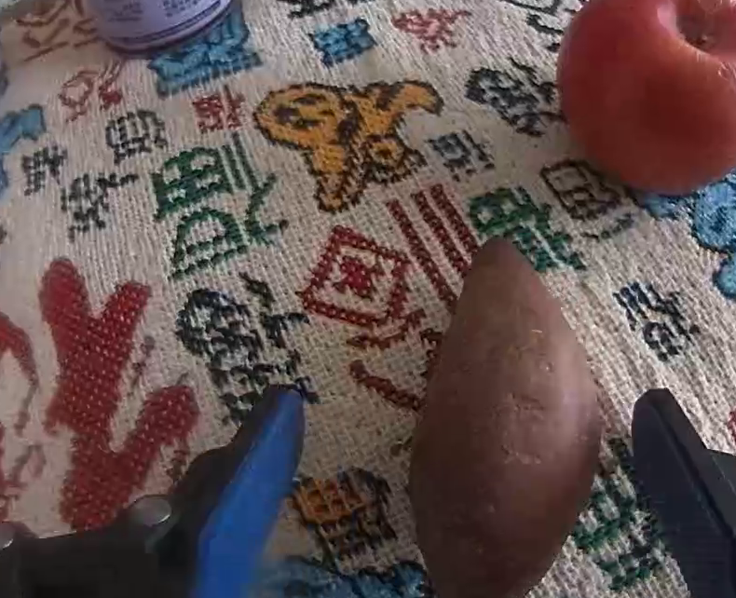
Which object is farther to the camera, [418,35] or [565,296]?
[418,35]

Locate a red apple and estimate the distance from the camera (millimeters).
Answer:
(666, 81), 119 millimeters

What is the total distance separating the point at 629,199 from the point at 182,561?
0.498 ft

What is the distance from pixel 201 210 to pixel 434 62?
3.69 inches

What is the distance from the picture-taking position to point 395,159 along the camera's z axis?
170mm

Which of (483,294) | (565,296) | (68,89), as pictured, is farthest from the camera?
(68,89)

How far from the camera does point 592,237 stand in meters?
0.15

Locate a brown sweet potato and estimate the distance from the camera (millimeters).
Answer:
(503, 448), 103 millimeters

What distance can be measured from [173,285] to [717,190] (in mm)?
170

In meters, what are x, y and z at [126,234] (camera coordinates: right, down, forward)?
(-0.075, -0.018, 0.165)

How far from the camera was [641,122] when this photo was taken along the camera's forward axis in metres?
0.13

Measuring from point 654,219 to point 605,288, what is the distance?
31 mm

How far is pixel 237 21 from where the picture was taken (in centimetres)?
20.0

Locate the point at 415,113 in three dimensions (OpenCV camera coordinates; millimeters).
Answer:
(14, -59, 177)

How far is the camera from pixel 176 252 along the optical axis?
0.16m

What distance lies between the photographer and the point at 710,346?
0.450ft

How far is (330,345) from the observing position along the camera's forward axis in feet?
0.48

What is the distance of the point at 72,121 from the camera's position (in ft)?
0.61

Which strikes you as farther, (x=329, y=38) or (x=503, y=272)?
(x=329, y=38)
